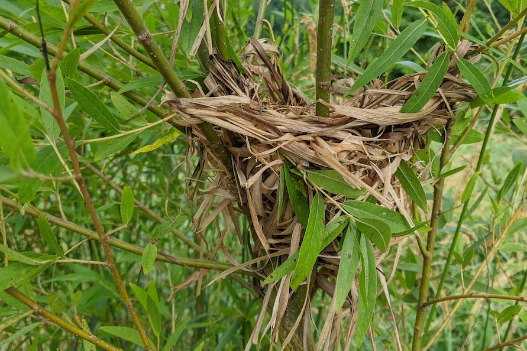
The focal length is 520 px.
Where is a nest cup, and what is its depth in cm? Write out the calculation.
Pixel: (310, 148)
Endpoints: (210, 165), (474, 97)
Span in pixels = √((474 − 210)² + (165 − 97)²) = 273 px
Actual span ≈ 16.3 cm
Distance from the camera = focal length × actual span / span in pixels = 520 × 16.3 / 273 = 31.0 cm
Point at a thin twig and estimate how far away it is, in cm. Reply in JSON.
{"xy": [497, 348], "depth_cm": 33.4}
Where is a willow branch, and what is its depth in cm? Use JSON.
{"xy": [428, 267], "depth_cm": 36.9}
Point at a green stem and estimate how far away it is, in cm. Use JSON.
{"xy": [475, 171], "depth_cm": 36.3}
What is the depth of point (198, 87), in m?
0.308
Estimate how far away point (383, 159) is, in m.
0.316
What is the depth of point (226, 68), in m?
0.303
